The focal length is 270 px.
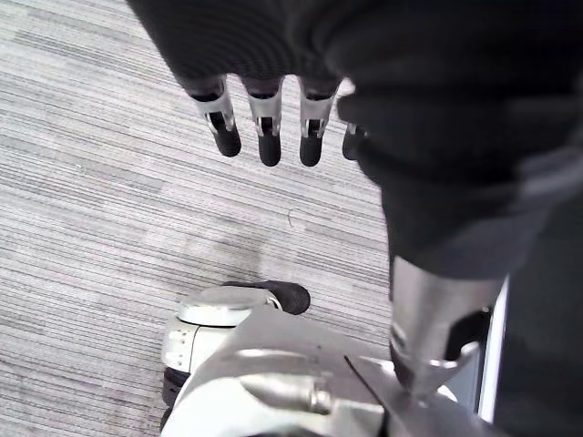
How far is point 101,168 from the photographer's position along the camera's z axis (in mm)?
553

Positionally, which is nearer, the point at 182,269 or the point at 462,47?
the point at 462,47

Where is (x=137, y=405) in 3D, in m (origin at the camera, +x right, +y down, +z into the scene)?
(-0.289, 0.318, 0.489)

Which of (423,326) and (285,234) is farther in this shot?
(285,234)

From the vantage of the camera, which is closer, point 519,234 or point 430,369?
point 519,234

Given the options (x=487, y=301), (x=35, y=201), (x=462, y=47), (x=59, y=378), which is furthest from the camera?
(x=35, y=201)

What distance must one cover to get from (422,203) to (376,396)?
8.7 cm

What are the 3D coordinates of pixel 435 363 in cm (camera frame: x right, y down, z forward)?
(4.4, 4.4, 8.9)

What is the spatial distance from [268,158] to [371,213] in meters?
0.46

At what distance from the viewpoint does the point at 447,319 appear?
0.251ft

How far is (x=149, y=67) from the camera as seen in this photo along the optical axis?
1.981 ft

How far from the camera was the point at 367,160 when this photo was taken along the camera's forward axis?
0.07 m

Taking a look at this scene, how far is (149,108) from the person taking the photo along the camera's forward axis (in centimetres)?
58.8

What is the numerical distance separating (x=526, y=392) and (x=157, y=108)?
874 millimetres

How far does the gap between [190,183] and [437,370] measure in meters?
0.57

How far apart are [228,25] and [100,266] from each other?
591 mm

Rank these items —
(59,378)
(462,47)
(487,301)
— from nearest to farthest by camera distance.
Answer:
(462,47), (487,301), (59,378)

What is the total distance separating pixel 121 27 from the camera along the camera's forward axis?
2.000ft

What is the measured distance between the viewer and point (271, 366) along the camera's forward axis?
120 mm

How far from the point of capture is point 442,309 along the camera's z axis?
0.07m

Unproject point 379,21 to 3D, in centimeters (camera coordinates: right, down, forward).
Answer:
(1.5, -3.8, 5.1)

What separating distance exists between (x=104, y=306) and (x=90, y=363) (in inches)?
3.92

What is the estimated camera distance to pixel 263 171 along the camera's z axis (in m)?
0.60
